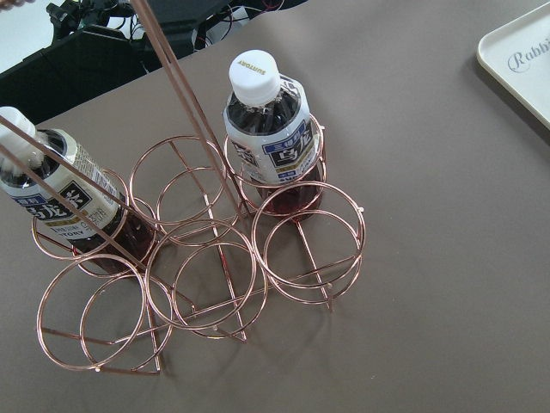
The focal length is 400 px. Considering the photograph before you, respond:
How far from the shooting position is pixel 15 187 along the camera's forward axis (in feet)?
0.905

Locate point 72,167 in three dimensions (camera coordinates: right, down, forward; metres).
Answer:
(-0.144, -0.029, 0.283)

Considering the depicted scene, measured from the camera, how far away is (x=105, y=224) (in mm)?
335

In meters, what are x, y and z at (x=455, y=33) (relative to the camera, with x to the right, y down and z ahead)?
(0.229, -0.222, 0.507)

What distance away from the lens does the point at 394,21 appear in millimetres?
529

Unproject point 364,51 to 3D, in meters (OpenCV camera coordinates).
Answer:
(0.115, -0.203, 0.516)

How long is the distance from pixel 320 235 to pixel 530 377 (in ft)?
0.736

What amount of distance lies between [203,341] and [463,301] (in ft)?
0.830

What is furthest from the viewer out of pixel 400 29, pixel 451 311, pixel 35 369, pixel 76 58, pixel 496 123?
pixel 76 58

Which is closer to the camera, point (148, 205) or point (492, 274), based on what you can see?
point (492, 274)

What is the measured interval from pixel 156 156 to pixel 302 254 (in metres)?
0.221

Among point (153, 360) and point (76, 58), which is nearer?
point (153, 360)

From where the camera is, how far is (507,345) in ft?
1.168

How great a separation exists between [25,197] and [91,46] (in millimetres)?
362

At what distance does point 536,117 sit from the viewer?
0.437m

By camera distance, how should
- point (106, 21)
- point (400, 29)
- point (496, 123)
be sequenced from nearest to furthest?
point (496, 123), point (400, 29), point (106, 21)

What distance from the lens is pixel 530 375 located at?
344 millimetres

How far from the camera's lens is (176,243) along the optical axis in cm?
43.7

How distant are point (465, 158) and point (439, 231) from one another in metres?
0.092

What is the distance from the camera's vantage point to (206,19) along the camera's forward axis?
56.8 cm

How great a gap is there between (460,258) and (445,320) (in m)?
0.063

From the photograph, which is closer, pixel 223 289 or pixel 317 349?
pixel 317 349

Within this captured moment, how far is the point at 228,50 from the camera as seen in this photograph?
0.549 meters
